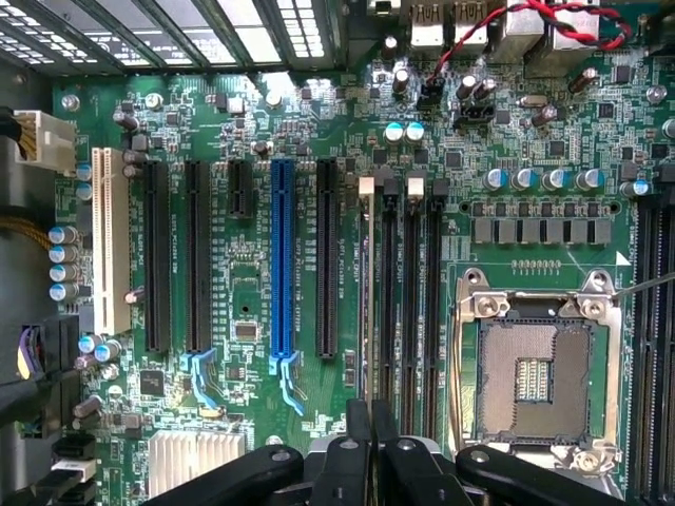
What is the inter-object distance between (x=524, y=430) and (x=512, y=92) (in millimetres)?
156

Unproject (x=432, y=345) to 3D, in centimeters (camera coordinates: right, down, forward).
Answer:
(4.5, 4.1, 19.3)

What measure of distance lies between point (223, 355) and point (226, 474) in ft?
0.398

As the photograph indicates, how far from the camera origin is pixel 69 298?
201 mm

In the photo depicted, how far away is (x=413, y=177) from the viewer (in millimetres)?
188

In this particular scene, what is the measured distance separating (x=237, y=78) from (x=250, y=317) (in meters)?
0.115

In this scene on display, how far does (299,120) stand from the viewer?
195 mm

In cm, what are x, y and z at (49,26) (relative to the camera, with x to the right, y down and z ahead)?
(-10.9, -8.8, 15.6)

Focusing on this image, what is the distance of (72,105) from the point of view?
0.655ft

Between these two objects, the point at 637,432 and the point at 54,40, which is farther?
the point at 637,432

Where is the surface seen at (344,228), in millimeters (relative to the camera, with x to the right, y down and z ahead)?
(4, -14, 196)

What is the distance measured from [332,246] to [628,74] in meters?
0.152

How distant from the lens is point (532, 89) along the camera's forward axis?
0.187 meters

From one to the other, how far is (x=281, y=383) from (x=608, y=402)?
0.494 ft

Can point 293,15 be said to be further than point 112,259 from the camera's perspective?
No

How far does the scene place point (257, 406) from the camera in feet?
0.664

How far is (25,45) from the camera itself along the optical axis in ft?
0.559

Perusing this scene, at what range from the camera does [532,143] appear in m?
0.188

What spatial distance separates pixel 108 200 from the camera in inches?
7.39

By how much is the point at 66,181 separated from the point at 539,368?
24.4 cm

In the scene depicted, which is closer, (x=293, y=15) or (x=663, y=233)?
(x=293, y=15)
